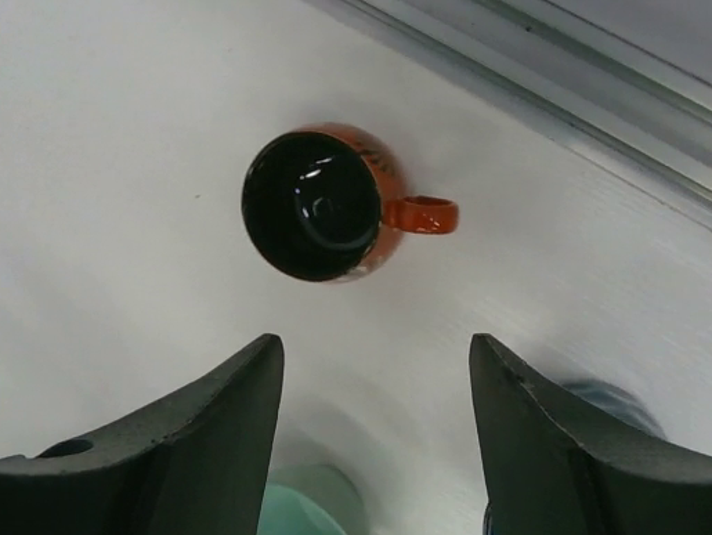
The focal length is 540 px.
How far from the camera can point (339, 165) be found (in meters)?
0.298

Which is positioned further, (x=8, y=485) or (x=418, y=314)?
(x=418, y=314)

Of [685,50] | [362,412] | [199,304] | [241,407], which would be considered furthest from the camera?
[199,304]

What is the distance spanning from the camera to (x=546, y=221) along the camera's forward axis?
277 millimetres

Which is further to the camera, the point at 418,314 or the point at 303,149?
the point at 418,314

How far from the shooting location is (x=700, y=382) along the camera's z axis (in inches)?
10.32

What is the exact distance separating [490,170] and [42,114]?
0.306 metres

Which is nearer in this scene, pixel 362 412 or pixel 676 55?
pixel 676 55

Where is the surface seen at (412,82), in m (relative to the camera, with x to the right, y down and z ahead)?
(0.031, -0.100, 0.290)

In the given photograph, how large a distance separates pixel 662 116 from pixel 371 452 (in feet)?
0.813

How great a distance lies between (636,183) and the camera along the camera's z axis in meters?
0.263

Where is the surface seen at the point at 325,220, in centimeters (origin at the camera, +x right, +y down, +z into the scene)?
(-1.7, -2.6, 30.7)

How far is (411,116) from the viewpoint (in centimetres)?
29.3

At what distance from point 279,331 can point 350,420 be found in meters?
0.071

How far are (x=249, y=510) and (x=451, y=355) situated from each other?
0.680ft

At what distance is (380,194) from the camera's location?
247 mm

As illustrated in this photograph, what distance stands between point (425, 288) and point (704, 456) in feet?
0.774

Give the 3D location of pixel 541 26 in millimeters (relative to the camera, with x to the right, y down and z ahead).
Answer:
(95, -123, 271)

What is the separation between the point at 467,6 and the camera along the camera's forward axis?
282 mm

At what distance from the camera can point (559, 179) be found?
0.272 m

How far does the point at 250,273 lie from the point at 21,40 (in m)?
0.228

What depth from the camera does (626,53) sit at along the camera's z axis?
26.1cm

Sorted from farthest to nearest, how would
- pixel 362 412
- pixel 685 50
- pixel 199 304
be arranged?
1. pixel 199 304
2. pixel 362 412
3. pixel 685 50
